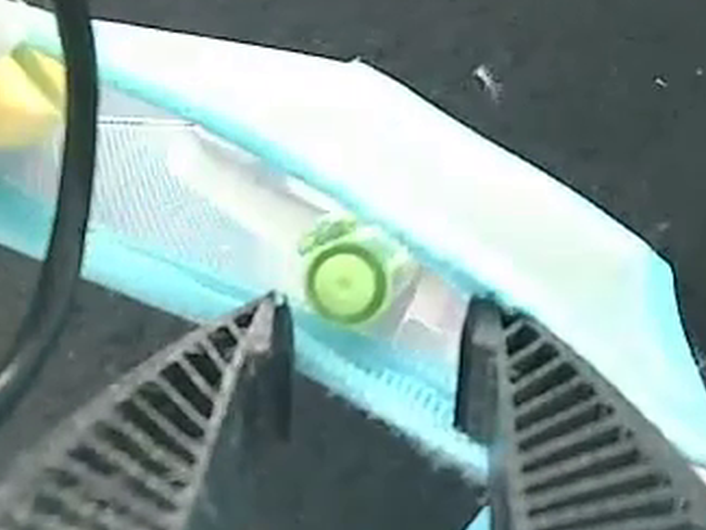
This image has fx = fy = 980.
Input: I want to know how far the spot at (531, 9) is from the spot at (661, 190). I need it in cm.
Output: 7.3
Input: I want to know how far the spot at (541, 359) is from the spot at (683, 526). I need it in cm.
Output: 3.3
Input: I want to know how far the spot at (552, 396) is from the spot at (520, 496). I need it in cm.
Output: 1.6
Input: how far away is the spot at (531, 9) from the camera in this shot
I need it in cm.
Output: 31.9
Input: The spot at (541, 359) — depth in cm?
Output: 12.2
